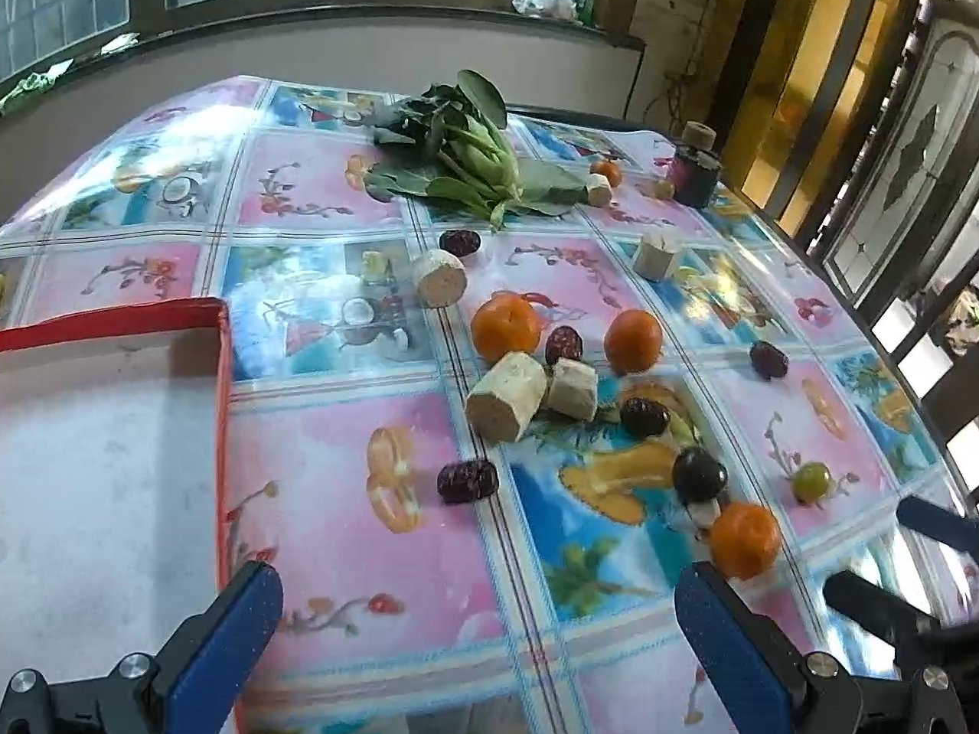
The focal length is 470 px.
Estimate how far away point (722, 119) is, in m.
1.029
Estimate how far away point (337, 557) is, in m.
0.173
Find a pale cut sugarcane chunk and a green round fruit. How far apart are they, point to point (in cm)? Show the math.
Pale cut sugarcane chunk: pixel (503, 402), depth ≈ 19.8 cm
Green round fruit: pixel (813, 481), depth ≈ 20.9 cm
Gap across the image ≈ 17.6 cm
Depth gap = 20.9 - 19.8 = 1.1 cm
Distance = √(gap across the image² + depth gap²) = √(17.6² + 1.1²) = 17.6 cm
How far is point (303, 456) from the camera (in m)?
0.196
